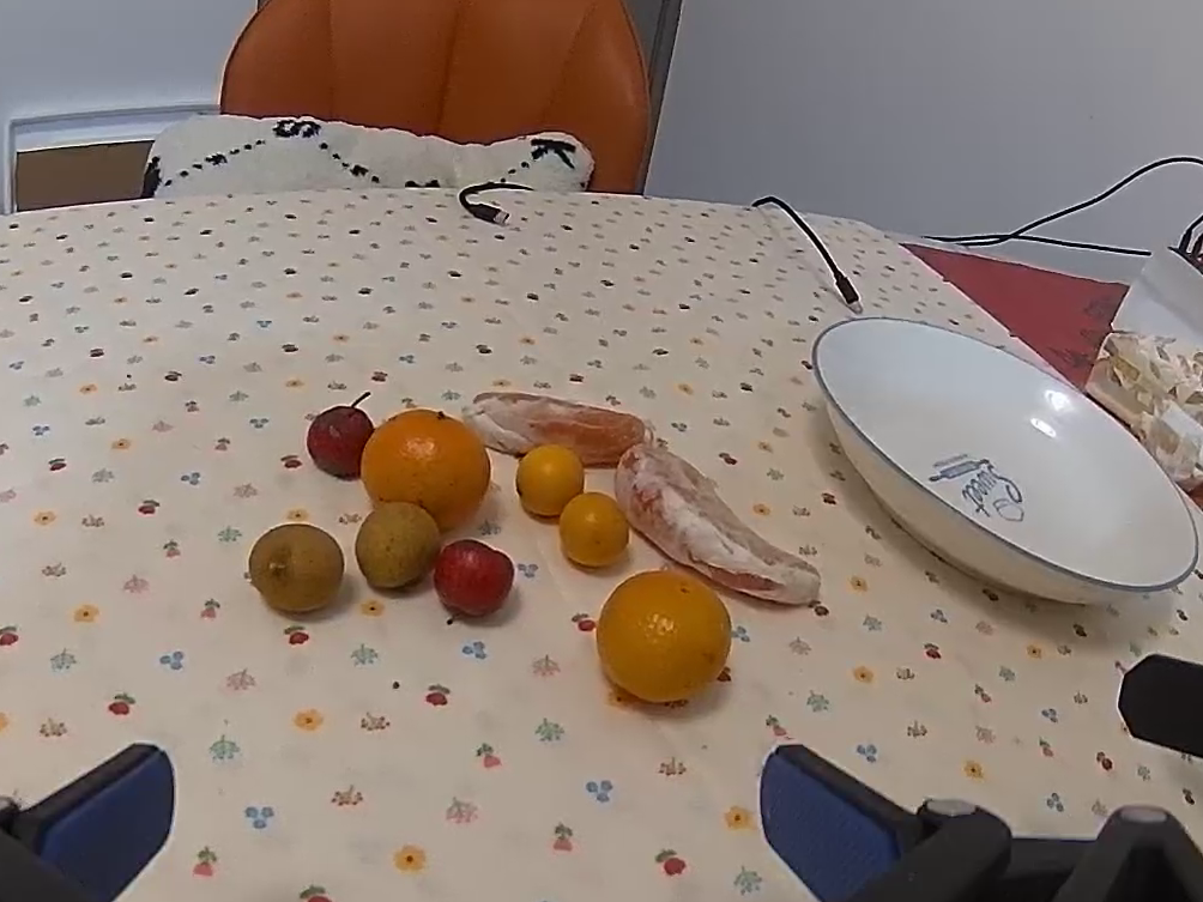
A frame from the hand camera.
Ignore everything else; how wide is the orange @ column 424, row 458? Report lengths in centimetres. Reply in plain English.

To grasp the orange @ column 424, row 458, the gripper must open about 4.2cm.

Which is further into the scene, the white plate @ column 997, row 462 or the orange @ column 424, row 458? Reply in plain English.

Of the white plate @ column 997, row 462 and the orange @ column 424, row 458, the one with the larger depth is the white plate.

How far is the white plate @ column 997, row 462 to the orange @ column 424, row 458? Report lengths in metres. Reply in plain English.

Straight-line distance, the white plate @ column 997, row 462 to the orange @ column 424, row 458: 0.295m.

